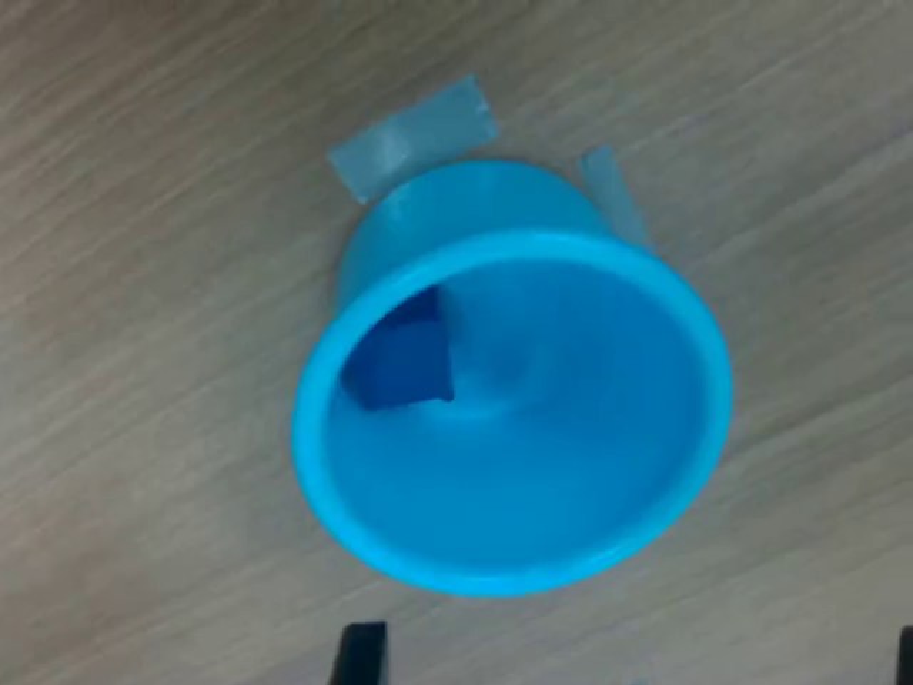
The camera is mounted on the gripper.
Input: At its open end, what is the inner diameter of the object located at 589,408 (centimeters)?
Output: 9.1
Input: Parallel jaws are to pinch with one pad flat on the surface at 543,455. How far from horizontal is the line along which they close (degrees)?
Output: 1
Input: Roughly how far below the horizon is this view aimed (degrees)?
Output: 59
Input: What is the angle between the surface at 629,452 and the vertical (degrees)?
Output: 4
